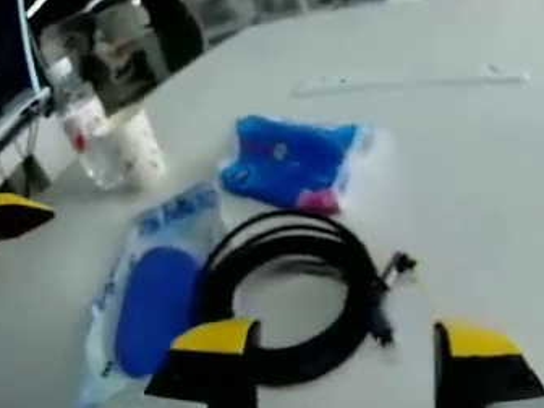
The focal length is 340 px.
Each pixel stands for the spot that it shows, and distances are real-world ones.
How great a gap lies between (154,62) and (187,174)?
4.011m

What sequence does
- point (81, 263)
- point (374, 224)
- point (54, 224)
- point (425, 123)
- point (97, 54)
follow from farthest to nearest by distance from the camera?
1. point (97, 54)
2. point (54, 224)
3. point (81, 263)
4. point (425, 123)
5. point (374, 224)

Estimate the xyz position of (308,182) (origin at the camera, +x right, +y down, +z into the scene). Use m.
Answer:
(0.029, -0.017, 0.272)

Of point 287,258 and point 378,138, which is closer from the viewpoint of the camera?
point 287,258

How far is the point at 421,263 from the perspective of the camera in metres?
0.189

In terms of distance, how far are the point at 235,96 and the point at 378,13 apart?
44.8 cm

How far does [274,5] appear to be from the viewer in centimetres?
215.2

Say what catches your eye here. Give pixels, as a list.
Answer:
- coiled black cable (290, 293)

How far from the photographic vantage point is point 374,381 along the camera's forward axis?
0.488 ft

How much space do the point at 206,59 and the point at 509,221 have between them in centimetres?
83.0

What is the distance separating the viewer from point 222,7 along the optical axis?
2502 millimetres

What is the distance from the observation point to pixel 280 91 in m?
0.470

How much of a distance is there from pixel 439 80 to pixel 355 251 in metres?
0.273

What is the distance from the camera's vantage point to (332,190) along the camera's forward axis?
0.792 feet

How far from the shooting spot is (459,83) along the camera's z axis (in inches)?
13.01

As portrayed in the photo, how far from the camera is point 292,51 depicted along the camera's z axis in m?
0.621

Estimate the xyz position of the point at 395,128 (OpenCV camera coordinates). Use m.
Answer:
(0.116, -0.071, 0.304)

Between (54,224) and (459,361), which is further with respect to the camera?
(54,224)
